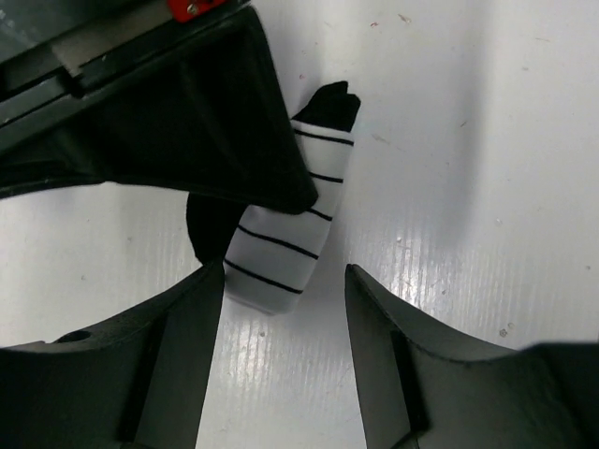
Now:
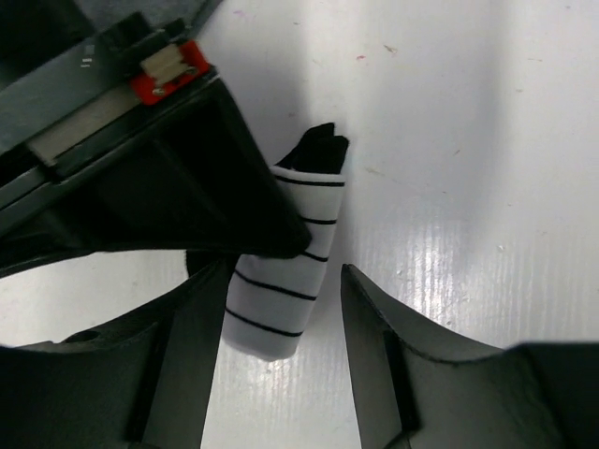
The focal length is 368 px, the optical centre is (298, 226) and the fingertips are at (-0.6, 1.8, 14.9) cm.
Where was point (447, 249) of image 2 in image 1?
[446, 220]
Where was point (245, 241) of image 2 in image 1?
[254, 191]
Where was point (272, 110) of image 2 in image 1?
[283, 70]
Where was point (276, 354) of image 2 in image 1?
[277, 309]
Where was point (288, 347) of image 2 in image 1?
[289, 302]
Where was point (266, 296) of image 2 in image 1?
[270, 249]
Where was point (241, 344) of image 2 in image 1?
[241, 297]
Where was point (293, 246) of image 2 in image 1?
[300, 201]
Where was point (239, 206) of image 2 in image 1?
[252, 151]
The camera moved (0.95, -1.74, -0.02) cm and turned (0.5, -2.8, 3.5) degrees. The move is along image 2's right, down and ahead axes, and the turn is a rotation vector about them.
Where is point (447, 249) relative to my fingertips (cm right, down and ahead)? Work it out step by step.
Match in image 1: (446, 220)
Lens distortion: small
Corrected for the turn = (446, 220) rotated by (-0.5, 2.8, -3.5) degrees = (467, 213)
Shift in y = 213 − 249 = -36 px
Pixels from centre = 213 − 226 = -13 px
Depth = (focal length × move down − pixels from centre × move ahead) / shift = (368 × (-1.74) − (-13) × (-0.02)) / (-36) = (-640.32 − 0.26) / (-36) = -640.58 / (-36) = 17.8 cm
Right of the camera = (x − centre x) × depth / focal length = (447 − 298) × 17.8 / 368 = 7.2 cm
Down from the camera = (y − centre y) × depth / focal length = (249 − 226) × 17.8 / 368 = 1.1 cm
From the fingertips = (right, down, depth) − fingertips = (7.2, 1.1, 17.8) − (-0.6, 1.8, 14.9) = (7.8, -0.7, 2.9) cm
Between the fingers? no
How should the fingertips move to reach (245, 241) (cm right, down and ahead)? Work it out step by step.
Match in image 1: (254, 191)
Lens distortion: small
Corrected for the turn = (254, 191) rotated by (-0.5, 2.8, -3.5) degrees = (270, 197)
Shift in y = 197 − 241 = -44 px
Pixels from centre = 197 − 226 = -29 px
Depth = (focal length × move down − pixels from centre × move ahead) / shift = (368 × (-1.74) − (-29) × (-0.02)) / (-44) = (-640.32 − 0.58) / (-44) = -640.9 / (-44) = 14.6 cm
Right of the camera = (x − centre x) × depth / focal length = (245 − 298) × 14.6 / 368 = -2.1 cm
Down from the camera = (y − centre y) × depth / focal length = (241 − 226) × 14.6 / 368 = 0.6 cm
From the fingertips = (right, down, depth) − fingertips = (-2.1, 0.6, 14.6) − (-0.6, 1.8, 14.9) = (-1.5, -1.2, -0.3) cm
Between the fingers? maybe
